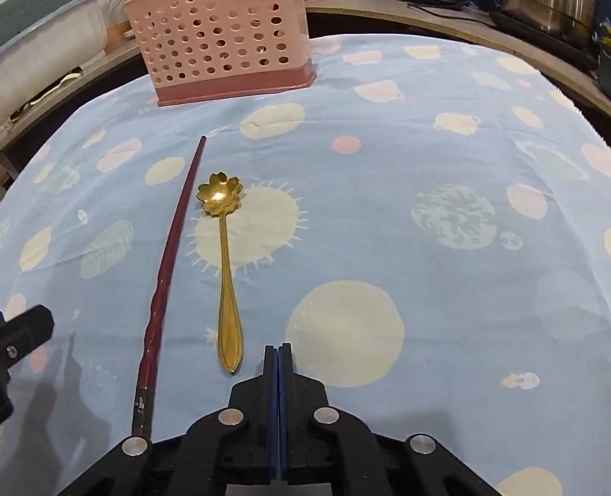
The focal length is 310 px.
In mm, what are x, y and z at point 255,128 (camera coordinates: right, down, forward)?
(-39, -97, 234)

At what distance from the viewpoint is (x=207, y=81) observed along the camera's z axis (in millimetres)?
281

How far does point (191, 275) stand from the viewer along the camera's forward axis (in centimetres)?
15.5

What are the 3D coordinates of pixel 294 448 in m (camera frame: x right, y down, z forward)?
(-0.002, 0.050, 0.065)

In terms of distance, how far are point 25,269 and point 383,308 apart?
274mm

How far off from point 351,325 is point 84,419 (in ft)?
0.466

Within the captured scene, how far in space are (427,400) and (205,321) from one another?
4.13 inches

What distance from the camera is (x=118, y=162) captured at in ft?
0.791

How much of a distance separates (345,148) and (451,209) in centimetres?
8.3

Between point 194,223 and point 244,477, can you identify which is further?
point 194,223

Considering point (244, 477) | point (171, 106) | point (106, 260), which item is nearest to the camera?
point (244, 477)

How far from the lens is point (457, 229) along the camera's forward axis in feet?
0.498

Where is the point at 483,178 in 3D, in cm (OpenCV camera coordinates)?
(11.5, -4.7, 17.2)

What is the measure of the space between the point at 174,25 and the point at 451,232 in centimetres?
31.0

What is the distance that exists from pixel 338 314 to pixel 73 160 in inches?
13.25

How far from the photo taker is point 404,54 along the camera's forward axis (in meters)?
0.305

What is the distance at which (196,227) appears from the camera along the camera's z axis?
0.176m

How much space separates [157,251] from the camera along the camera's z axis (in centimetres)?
16.8

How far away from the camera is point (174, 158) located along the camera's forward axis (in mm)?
228

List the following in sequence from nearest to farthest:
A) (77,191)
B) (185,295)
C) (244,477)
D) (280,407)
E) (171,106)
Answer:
(244,477) < (280,407) < (185,295) < (77,191) < (171,106)

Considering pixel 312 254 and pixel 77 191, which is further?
pixel 77 191

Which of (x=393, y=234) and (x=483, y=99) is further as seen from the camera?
(x=483, y=99)

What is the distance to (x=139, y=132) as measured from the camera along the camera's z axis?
0.881 ft
